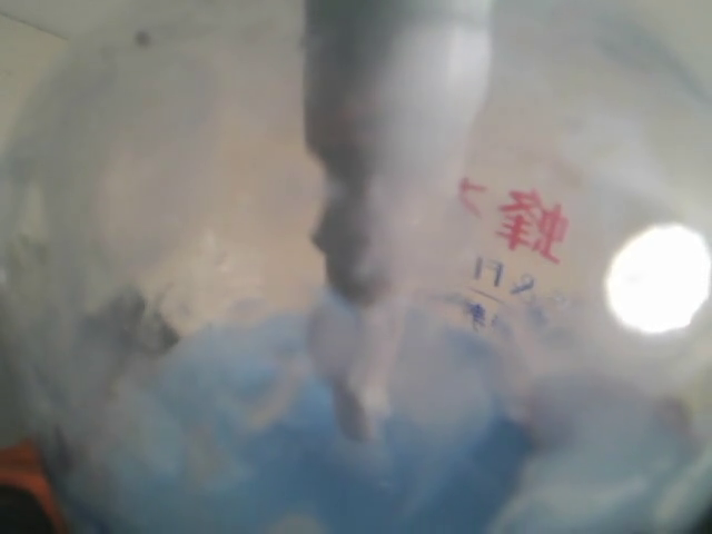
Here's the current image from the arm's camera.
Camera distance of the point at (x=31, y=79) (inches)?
16.5 in.
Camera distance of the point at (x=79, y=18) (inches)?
17.9 in.
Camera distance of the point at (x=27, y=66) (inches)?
17.2 in.
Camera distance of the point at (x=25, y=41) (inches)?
18.4 in.
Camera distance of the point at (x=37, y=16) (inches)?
18.4 in.
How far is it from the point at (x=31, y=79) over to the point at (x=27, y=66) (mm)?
28 mm.
